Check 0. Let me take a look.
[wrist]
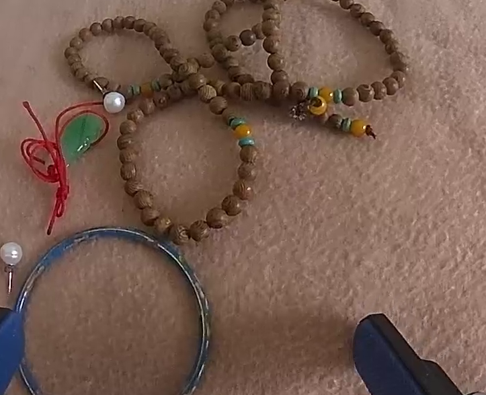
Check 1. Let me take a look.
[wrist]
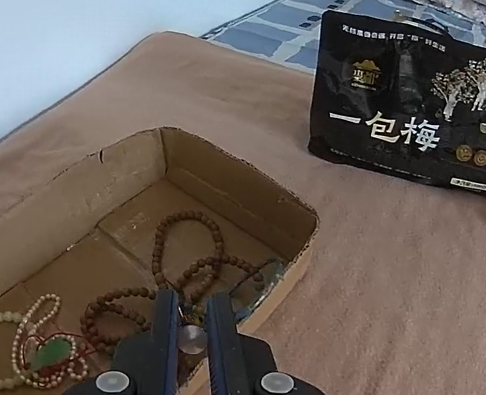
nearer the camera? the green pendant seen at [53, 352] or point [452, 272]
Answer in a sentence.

The closer one is the green pendant seen at [53, 352].

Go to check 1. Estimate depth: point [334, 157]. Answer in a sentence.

The depth is 41.6 centimeters.

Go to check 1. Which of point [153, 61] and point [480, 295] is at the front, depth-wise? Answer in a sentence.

Point [480, 295] is nearer the lens.

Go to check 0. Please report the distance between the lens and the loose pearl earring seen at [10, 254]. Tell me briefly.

Maybe 13.1 centimeters.

